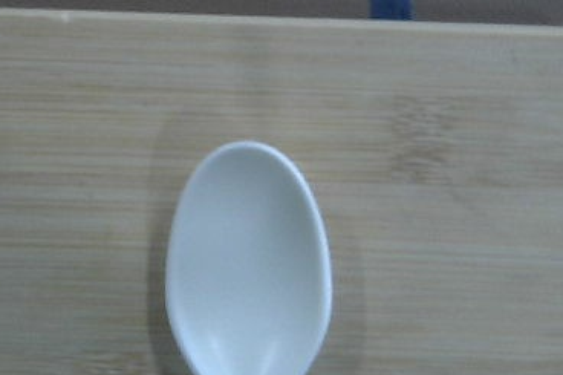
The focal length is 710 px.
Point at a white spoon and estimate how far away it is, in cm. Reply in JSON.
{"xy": [248, 267], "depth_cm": 14.5}
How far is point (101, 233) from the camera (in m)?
0.152
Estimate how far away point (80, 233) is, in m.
0.152
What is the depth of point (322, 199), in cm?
15.2
